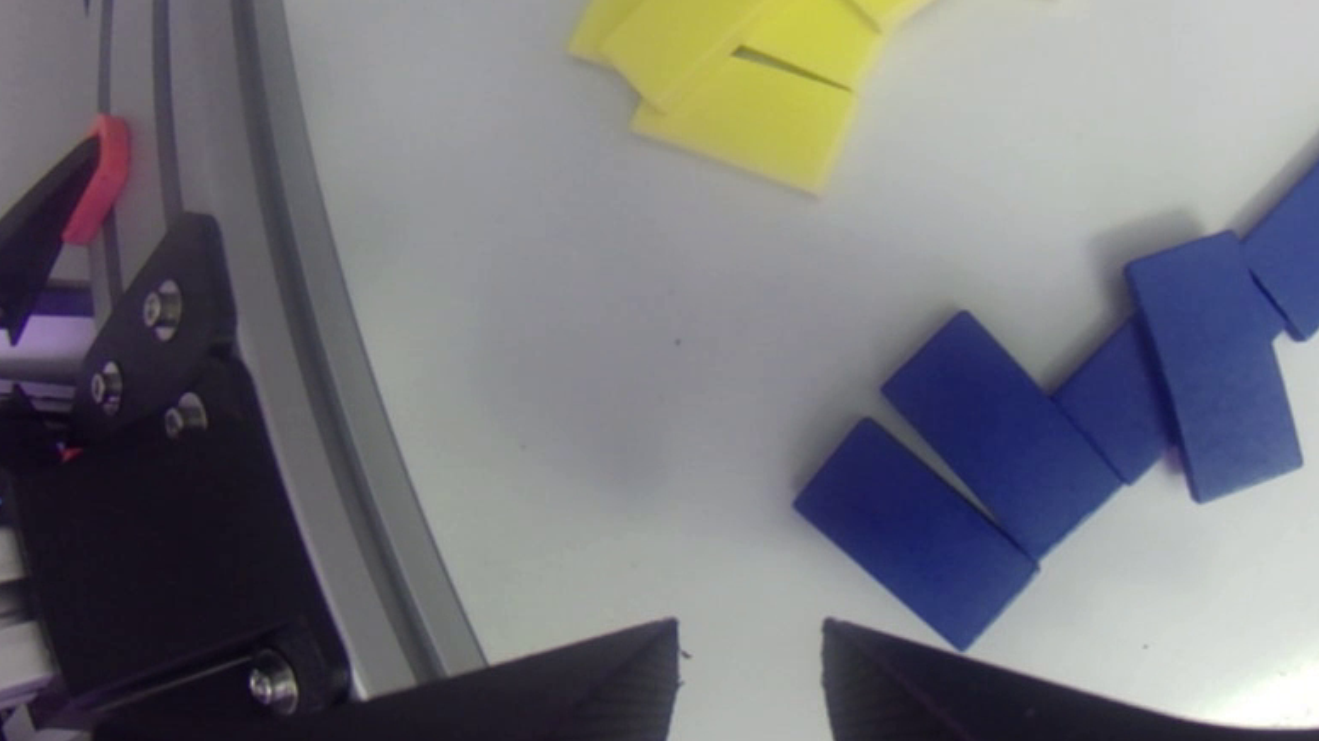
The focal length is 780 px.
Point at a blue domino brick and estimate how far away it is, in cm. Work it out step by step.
Position in the image: (884, 509)
Edge pixels: (828, 459), (1001, 609)
Size in the image = sqrt((1001 - 828)**2 + (609 - 459)**2) = 229 px
Real size ~ 4.2 cm
Depth = focal length * real size / size in the image = 780 * 4.2 / 229 = 14.3 cm
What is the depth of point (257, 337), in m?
0.15
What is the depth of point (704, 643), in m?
0.16
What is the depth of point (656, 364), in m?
0.15
